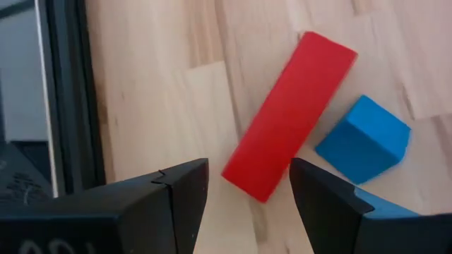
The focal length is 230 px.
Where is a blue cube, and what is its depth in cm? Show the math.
Pixel: (364, 141)
Edges: (341, 173), (392, 115)
Span in the image = sqrt((392 - 341)^2 + (173 - 115)^2) = 77 px
True span: about 3.8 cm
Depth = focal length * true span / span in the image = 230 * 3.8 / 77 = 11.4 cm
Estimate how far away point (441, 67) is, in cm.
11.5
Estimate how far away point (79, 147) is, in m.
0.15
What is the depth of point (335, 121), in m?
0.12
